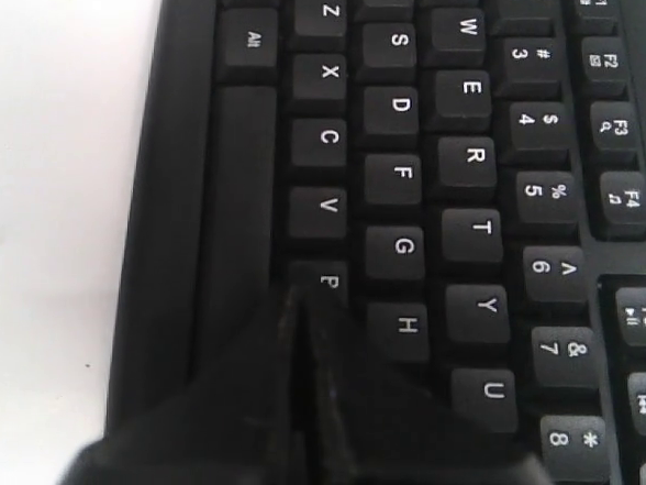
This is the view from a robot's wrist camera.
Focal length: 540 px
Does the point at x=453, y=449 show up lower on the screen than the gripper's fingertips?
Yes.
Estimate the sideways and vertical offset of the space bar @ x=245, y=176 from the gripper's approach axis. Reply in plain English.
It's 14 millimetres left and 30 millimetres up in the gripper's frame.
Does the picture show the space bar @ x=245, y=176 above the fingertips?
Yes.
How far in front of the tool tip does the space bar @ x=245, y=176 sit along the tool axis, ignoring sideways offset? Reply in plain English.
Approx. 34 millimetres.
